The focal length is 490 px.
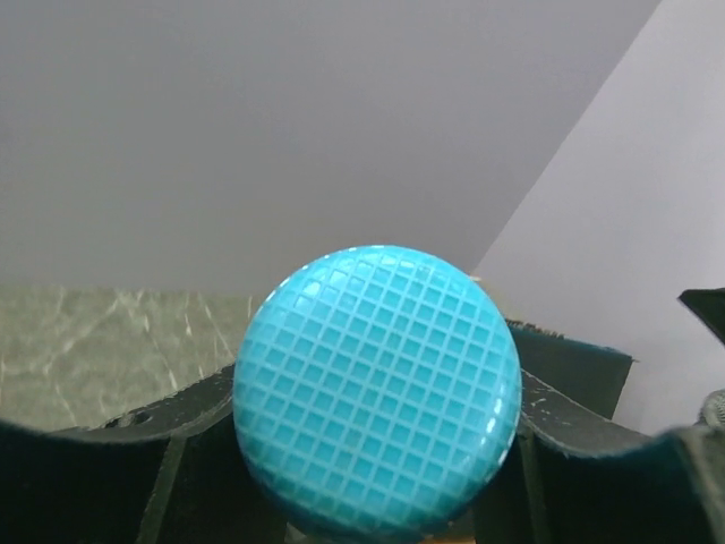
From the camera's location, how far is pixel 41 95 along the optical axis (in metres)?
0.588

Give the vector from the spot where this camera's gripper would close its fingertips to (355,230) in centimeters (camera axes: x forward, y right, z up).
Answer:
(76.8, -1.8, 9.5)

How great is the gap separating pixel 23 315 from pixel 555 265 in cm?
89.3

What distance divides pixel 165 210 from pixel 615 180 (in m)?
0.783

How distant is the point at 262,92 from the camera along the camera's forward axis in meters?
0.688

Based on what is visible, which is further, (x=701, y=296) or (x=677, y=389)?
(x=677, y=389)

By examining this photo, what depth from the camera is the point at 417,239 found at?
3.288 ft

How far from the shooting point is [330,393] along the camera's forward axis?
0.076 m

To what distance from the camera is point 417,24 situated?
0.713 m

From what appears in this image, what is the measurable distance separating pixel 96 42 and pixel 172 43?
7.9cm

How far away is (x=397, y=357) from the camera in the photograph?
0.078 metres

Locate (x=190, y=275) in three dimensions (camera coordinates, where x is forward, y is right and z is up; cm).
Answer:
(82.5, -27.8, -0.7)

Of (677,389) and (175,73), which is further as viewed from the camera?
(677,389)

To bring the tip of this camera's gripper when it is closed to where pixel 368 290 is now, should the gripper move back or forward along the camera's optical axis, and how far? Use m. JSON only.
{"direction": "back", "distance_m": 0.066}

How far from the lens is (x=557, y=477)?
2.06 inches

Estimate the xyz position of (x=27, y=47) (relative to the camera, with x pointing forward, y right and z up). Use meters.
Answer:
(0.556, -0.358, 0.242)

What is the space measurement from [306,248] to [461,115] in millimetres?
363

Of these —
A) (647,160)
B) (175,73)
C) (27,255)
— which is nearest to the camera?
(175,73)

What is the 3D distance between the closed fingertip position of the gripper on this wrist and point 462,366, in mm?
72

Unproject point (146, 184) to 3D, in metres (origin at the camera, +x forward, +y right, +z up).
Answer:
(0.703, -0.296, 0.121)

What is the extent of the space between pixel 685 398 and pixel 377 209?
618 mm

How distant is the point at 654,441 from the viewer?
39mm

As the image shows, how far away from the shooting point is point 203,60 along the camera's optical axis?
2.076ft

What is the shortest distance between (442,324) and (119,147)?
68.5cm

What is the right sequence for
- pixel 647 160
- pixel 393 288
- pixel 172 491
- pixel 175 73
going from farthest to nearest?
pixel 647 160, pixel 175 73, pixel 393 288, pixel 172 491

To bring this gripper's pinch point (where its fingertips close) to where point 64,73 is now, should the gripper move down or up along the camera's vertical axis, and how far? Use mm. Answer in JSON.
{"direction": "up", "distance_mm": 244}

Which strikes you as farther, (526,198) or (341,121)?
(526,198)
